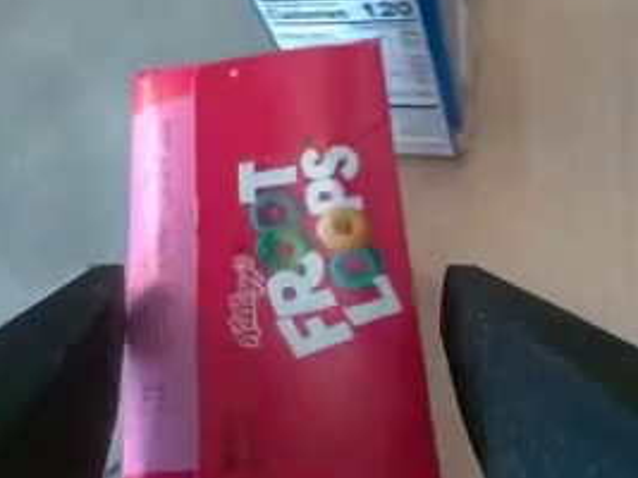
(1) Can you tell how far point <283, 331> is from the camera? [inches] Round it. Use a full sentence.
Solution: Point <283, 331> has a depth from the camera of 4 inches.
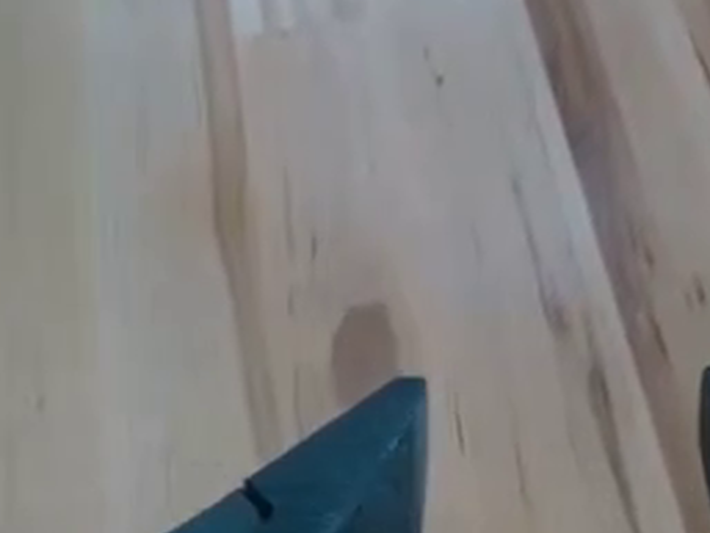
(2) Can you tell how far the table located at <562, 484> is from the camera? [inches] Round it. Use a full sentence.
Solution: The table located at <562, 484> has a depth from the camera of 8 inches.
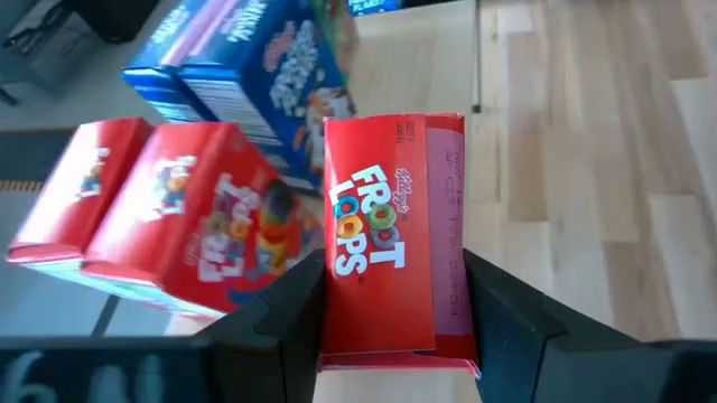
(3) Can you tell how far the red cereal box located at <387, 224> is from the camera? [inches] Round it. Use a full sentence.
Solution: The red cereal box located at <387, 224> has a depth from the camera of 4 inches.
